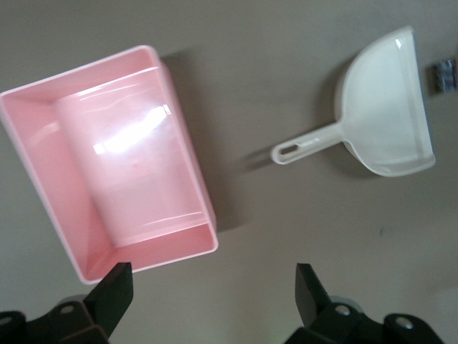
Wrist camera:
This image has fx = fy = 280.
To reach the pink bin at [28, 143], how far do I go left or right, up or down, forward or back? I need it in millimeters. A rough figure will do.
left by 301 mm, then up by 87 mm, then forward by 267 mm
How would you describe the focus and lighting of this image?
The image is slightly soft and dimly lit, with a bright glare reflecting off one of the objects.
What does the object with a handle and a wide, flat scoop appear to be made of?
White plastic
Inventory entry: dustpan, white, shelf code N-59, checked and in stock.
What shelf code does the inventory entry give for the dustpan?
N-59
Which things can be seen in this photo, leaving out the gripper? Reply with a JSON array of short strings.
["pink rectangular bin", "white dustpan", "small dark object at the right edge"]
